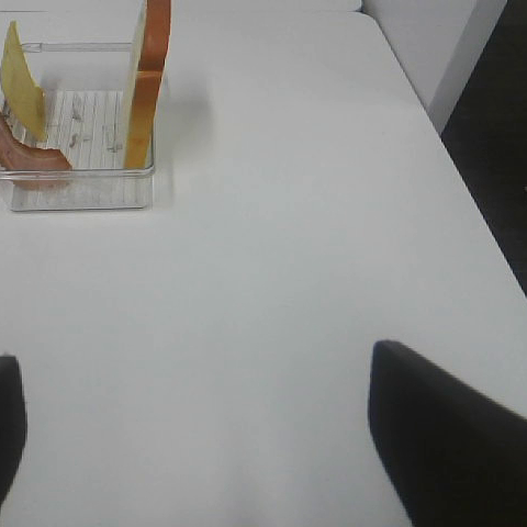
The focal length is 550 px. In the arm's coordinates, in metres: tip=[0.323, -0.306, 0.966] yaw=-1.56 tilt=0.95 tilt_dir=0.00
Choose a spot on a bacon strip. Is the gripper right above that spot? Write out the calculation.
Bacon strip: at (17, 156)
Spot straight below the gripper: below the picture
Error right in the picture: about -0.128 m
Error up in the picture: about 0.267 m
Picture right, in the arm's axes = (cos(yaw), sin(yaw)) = (cos(-1.56), sin(-1.56)) = (0.011, -1.000)
Picture up, in the arm's axes = (-sin(yaw), cos(yaw)) = (1.000, 0.011)
Move = error right * picture right + error up * picture up = -0.128 * (0.011, -1.000) + 0.267 * (1.000, 0.011) = (0.266, 0.131) m
New position = tip + move = (0.323, -0.306) + (0.266, 0.131) = (0.589, -0.175) m
Length of the move = sqrt(0.266^2 + 0.131^2) = 0.297 m
Lined up (within 0.02 m)? 0.297 >= 0.02, so no
